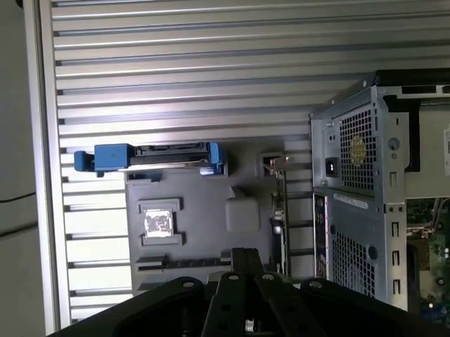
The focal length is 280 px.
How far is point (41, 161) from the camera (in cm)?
37.7
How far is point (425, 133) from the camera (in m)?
0.222
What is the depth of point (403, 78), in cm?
21.0
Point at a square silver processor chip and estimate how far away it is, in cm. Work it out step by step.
Location: (158, 221)
Endpoints: (144, 223), (172, 223)
Apparent span = 172 - 144 = 28 px
Real span: about 3.7 cm
Distance = focal length * real span / apparent span = 280 * 3.7 / 28 = 37.0 cm
